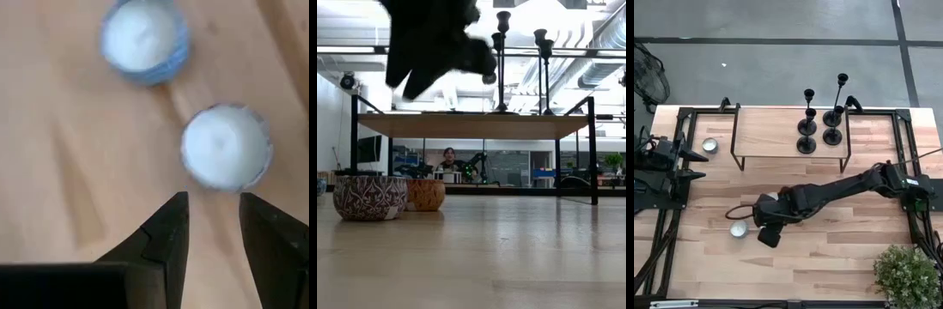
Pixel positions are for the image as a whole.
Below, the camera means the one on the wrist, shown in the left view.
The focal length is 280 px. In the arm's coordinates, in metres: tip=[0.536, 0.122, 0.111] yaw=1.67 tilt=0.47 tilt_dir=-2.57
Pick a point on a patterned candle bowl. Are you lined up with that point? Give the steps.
Patterned candle bowl: at (226, 148)
Going straight down, the gripper lands at: (238, 187)
Error right in the image: about -0.005 m
Error up in the image: about 0.028 m
Image right, in the arm's axes = (cos(yaw), sin(yaw)) = (cos(1.67), sin(1.67)) = (-0.099, 0.995)
Image up, in the arm's axes = (-sin(yaw), cos(yaw)) = (-0.995, -0.099)
Move = error right * image right + error up * image up = -0.005 * (-0.099, 0.995) + 0.028 * (-0.995, -0.099) = (-0.027, -0.008) m
New position = tip + move = (0.536, 0.122) + (-0.027, -0.008) = (0.509, 0.114) m
Length of the move = sqrt((-0.027)^2 + (-0.008)^2) = 0.028 m
Lined up (within 0.02 m)? 0.028 >= 0.02, so no
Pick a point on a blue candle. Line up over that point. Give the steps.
Blue candle: at (144, 38)
Going straight down, the gripper lands at: (238, 187)
Error right in the image: about -0.061 m
Error up in the image: about 0.105 m
Image right, in the arm's axes = (cos(yaw), sin(yaw)) = (cos(1.67), sin(1.67)) = (-0.099, 0.995)
Image up, in the arm's axes = (-sin(yaw), cos(yaw)) = (-0.995, -0.099)
Move = error right * image right + error up * image up = -0.061 * (-0.099, 0.995) + 0.105 * (-0.995, -0.099) = (-0.098, -0.071) m
New position = tip + move = (0.536, 0.122) + (-0.098, -0.071) = (0.438, 0.051) m
Length of the move = sqrt((-0.098)^2 + (-0.071)^2) = 0.121 m
Lined up already (within 0.02 m)? 0.121 >= 0.02, so no
